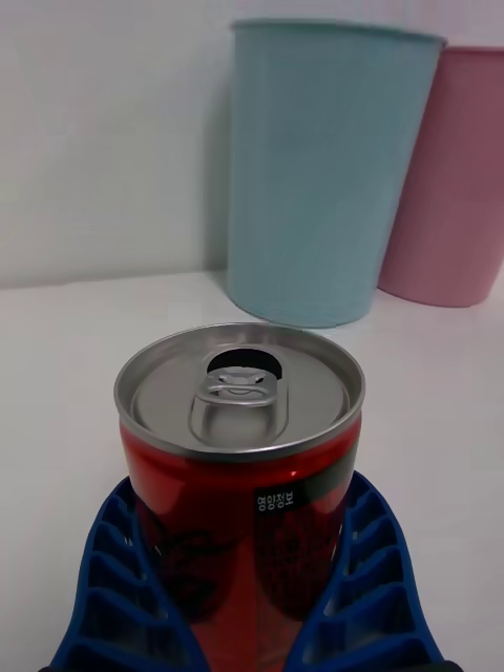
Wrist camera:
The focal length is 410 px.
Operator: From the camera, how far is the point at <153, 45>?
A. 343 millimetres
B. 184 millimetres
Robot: A. 343 millimetres
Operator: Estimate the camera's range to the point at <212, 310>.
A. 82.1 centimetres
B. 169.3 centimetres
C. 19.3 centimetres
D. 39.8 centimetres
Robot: D. 39.8 centimetres
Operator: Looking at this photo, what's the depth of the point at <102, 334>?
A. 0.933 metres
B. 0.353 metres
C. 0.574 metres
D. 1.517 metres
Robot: B. 0.353 metres
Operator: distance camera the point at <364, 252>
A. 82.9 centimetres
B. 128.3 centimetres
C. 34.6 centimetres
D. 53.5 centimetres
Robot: C. 34.6 centimetres
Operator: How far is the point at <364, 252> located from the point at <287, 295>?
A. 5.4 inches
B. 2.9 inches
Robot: B. 2.9 inches
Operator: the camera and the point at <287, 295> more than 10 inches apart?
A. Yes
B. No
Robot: A. Yes
